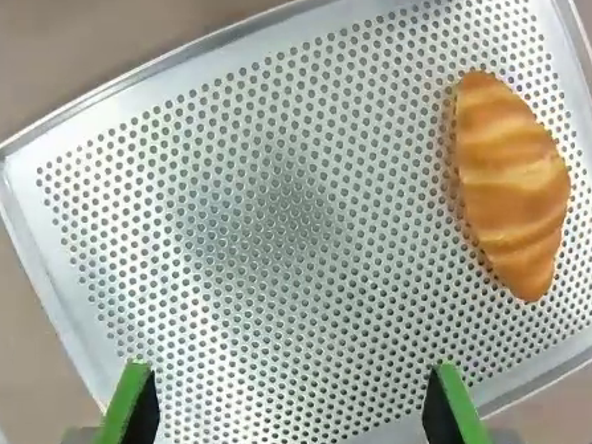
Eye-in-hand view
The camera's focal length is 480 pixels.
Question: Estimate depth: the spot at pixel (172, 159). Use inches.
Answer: roughly 11.2 inches

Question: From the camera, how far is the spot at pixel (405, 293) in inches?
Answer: roughly 11.9 inches

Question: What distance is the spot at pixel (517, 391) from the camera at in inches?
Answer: roughly 12.4 inches

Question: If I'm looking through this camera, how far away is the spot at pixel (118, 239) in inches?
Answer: roughly 11.5 inches

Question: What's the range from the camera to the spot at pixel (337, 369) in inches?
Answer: roughly 12.2 inches

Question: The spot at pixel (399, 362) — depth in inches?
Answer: roughly 12.2 inches

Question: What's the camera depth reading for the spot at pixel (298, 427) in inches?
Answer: roughly 12.4 inches

